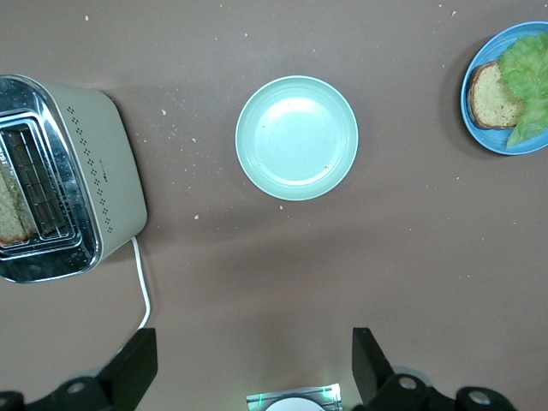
which is narrower irl: the bread slice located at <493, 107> or the plate located at <297, 126>?
Options: the bread slice | the plate
=> the bread slice
Without touching the camera, which way should the toaster be moved sideways so that it's centred horizontally in the frame?
Options: right | left
=> right
Taking the plate located at <297, 126> as the fixed target, in which direction, right or left, must the bread slice travel within the frame?
Options: right | left
=> left
Taking the toaster as the starting point, is the plate located at <297, 126> up or down in the frame?
Options: down | up
=> up
